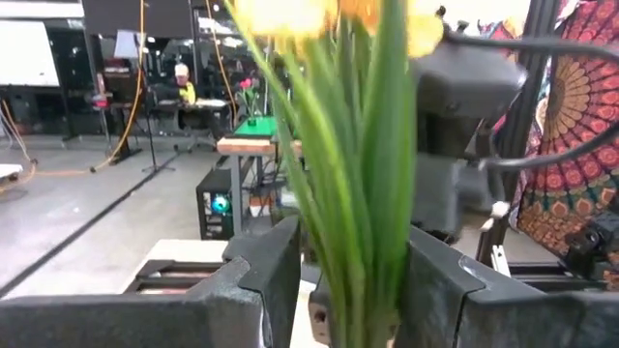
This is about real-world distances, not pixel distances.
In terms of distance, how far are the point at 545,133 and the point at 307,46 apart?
2.92 meters

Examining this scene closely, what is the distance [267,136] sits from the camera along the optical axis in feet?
6.78

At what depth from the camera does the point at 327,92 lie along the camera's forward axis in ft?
0.28

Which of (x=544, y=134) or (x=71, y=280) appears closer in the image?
(x=71, y=280)

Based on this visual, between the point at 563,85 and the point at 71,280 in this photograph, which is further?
the point at 563,85

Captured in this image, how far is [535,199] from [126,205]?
3545 millimetres

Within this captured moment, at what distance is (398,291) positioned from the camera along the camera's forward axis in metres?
0.09

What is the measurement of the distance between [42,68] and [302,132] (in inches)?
217.05

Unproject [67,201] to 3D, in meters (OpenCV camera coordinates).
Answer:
(-2.359, 0.235, 2.980)

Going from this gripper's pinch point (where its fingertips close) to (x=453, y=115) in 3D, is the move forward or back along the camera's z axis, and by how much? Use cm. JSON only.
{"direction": "forward", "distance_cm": 6.3}

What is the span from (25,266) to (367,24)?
9.226ft

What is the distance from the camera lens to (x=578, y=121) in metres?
2.14

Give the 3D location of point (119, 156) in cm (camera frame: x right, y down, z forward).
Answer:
(-261.6, -28.4, 421.3)

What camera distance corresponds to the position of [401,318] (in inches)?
3.50

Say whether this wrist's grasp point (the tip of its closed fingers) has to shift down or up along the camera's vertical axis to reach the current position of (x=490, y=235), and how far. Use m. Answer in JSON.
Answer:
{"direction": "down", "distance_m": 0.101}

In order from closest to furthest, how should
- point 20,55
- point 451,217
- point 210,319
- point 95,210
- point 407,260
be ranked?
1. point 210,319
2. point 407,260
3. point 451,217
4. point 95,210
5. point 20,55

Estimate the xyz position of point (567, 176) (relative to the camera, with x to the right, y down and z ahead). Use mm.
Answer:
(1801, -5, 2195)

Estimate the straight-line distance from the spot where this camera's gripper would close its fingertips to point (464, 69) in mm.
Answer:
121

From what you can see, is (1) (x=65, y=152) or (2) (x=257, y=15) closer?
(2) (x=257, y=15)

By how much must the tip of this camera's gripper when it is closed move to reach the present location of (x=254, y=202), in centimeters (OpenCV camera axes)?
(-43.4, 16.7, 218.9)

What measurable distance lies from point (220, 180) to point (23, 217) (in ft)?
6.13

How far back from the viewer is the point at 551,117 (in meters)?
2.33

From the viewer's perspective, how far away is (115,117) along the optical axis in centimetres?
427.4

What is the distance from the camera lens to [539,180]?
7.837 ft

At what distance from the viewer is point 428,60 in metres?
0.17

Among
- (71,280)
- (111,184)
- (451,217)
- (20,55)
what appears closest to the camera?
(451,217)

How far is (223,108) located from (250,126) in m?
2.14
